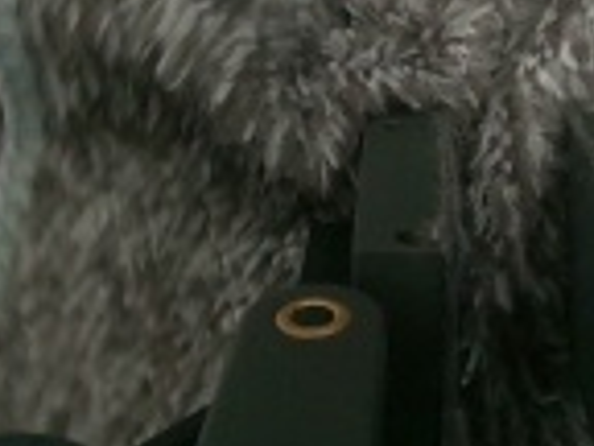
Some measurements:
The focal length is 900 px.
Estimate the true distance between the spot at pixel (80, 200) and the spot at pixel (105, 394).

Around 2.1 cm.

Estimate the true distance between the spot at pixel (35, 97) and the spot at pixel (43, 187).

Around 1.0 cm.

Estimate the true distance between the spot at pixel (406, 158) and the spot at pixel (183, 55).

Around 2.9 cm.

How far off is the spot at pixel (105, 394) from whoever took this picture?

Around 10.2 cm.

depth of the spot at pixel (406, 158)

Around 8.5 cm.

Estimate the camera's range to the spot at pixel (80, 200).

Around 10.4 cm.

